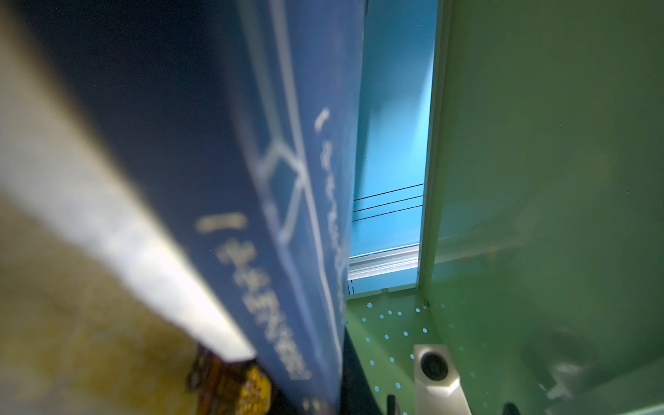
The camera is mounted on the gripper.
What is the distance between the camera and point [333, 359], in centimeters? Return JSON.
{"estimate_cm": 6.9}
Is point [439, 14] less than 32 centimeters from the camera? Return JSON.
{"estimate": true}
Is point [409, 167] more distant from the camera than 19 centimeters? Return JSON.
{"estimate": true}
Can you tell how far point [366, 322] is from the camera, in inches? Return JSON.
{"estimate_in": 15.3}
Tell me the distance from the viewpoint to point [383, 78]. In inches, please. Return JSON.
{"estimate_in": 10.0}
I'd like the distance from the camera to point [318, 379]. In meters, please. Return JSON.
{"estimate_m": 0.065}
